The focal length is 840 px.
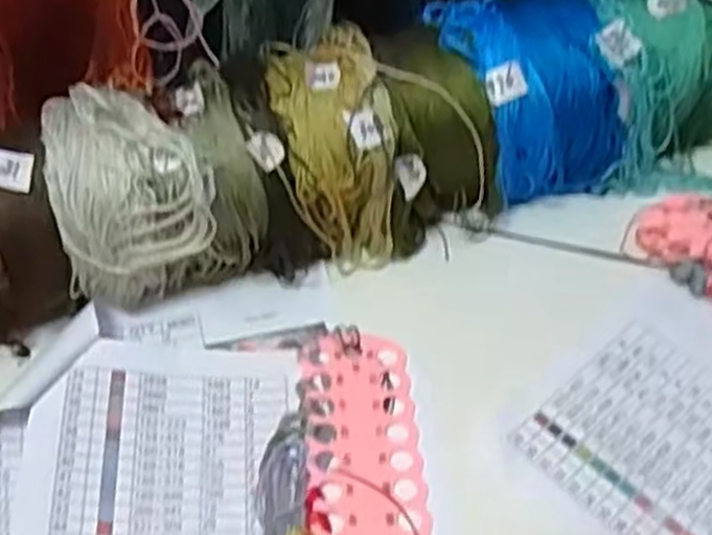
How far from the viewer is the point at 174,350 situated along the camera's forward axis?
0.45 m

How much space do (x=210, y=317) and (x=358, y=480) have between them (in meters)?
0.13

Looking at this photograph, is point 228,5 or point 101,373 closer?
point 101,373

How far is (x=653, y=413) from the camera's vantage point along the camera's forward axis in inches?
17.40

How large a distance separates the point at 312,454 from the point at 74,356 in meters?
0.13

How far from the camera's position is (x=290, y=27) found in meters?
0.58

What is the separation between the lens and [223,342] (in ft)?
1.52

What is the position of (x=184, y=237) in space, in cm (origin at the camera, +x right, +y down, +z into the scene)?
(-9.0, -1.6, 43.4)

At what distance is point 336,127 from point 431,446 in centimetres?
17.5

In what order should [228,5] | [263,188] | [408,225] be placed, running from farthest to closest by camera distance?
[228,5], [408,225], [263,188]

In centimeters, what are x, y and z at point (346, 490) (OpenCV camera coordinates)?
(-0.5, 10.8, 40.2)

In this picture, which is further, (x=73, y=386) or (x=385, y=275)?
(x=385, y=275)

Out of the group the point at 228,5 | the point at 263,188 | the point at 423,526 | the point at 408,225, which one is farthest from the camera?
the point at 228,5

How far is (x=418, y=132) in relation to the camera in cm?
46.3

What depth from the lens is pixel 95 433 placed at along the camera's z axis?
1.345ft

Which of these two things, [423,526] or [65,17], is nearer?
[423,526]

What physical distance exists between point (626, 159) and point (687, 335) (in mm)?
113

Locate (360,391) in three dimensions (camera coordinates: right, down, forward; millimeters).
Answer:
(2, 65, 440)

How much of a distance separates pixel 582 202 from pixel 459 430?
0.622 feet

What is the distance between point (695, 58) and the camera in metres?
0.50

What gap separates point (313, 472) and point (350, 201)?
0.15 m

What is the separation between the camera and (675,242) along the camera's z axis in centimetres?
50.1

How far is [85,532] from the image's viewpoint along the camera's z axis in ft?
1.26
